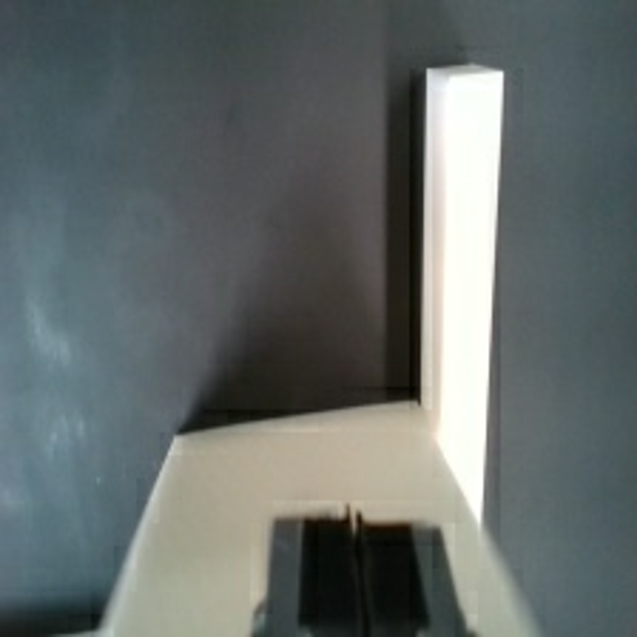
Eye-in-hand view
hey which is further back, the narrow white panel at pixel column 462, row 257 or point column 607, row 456 point column 607, row 456
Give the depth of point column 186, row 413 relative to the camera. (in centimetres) 21.6 centimetres
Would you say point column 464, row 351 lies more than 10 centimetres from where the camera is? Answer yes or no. yes
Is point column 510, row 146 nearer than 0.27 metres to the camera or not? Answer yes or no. yes
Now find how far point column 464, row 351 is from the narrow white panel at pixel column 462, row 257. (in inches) 0.9 inches
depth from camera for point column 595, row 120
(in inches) 8.1 inches
